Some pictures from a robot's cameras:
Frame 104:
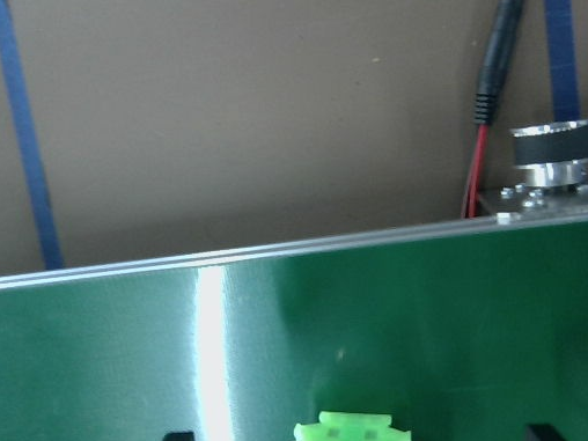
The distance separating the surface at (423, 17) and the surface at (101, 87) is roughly 148 mm.
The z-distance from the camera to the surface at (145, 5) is 245 mm.
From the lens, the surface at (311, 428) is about 180 mm away.
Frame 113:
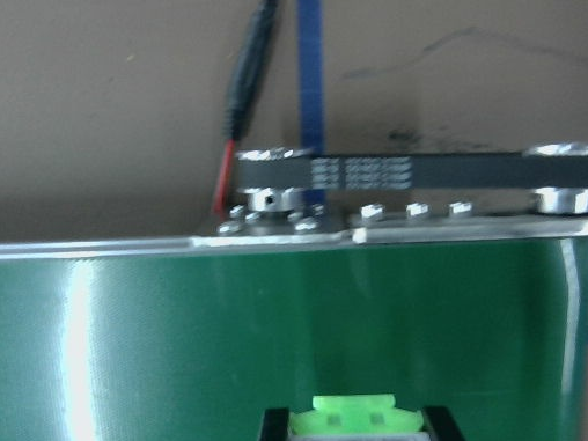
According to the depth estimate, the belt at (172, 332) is 190 mm from the camera.
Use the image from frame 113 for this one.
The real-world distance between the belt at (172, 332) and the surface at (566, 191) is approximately 145 mm.
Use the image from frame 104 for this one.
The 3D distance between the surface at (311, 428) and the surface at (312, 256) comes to 59 mm.
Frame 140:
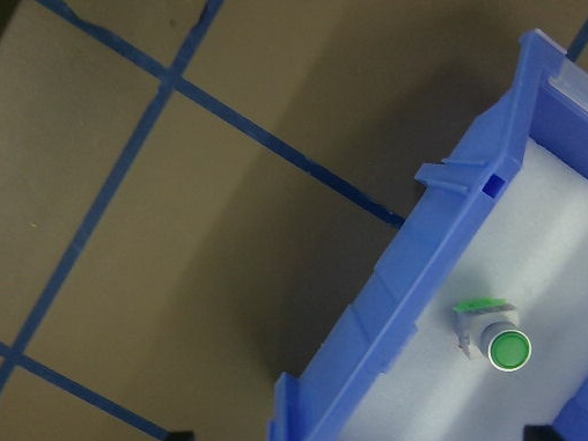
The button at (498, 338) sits 361 mm from the camera.
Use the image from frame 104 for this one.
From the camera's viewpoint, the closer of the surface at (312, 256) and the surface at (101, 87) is the surface at (312, 256).
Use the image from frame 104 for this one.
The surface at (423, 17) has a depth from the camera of 223 mm.
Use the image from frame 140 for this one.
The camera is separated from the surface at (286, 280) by 408 mm.
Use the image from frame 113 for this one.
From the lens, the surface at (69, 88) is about 240 mm away.
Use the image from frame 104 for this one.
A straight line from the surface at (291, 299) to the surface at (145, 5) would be 153 mm long.
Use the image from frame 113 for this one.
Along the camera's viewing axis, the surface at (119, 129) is 242 mm out.
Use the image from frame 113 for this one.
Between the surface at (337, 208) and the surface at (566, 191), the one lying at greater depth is the surface at (337, 208).
